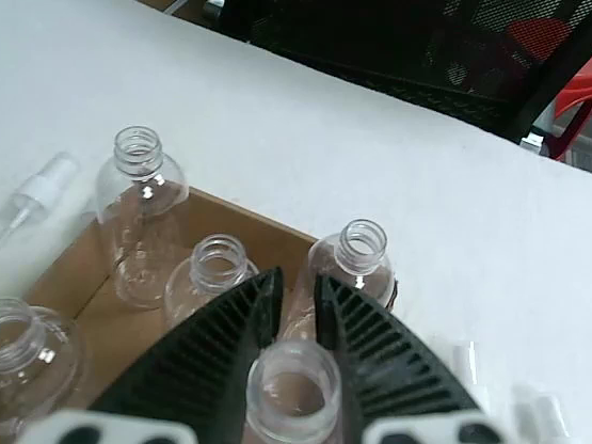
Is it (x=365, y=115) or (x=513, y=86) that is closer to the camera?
(x=365, y=115)

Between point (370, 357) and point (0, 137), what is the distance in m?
0.345

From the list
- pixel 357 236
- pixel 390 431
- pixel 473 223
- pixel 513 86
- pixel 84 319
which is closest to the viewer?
pixel 390 431

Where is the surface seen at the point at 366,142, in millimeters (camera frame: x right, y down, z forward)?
(62, -70, 417)

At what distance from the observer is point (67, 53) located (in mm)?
418

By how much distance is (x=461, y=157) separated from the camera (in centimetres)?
42.7

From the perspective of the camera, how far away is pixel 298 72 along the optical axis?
0.464 meters

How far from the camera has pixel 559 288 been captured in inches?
13.83

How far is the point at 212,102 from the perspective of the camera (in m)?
0.414

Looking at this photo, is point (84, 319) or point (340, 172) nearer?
point (84, 319)

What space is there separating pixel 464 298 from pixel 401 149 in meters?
0.148

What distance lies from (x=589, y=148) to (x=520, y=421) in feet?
5.800

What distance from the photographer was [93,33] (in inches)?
17.42

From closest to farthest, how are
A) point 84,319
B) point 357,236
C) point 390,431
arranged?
point 390,431, point 357,236, point 84,319

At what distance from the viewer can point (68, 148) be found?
1.157 feet

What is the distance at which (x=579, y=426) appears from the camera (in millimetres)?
286

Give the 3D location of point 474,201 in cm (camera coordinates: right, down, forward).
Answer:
(14.8, -1.7, 39.5)

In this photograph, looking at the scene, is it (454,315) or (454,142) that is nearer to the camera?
(454,315)

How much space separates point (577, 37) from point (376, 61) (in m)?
0.233

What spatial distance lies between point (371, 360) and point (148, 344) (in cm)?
20.6

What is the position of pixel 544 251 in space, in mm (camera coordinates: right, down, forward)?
(196, 23, 373)

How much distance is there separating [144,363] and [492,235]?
0.334 metres

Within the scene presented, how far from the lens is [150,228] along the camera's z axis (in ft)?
0.790
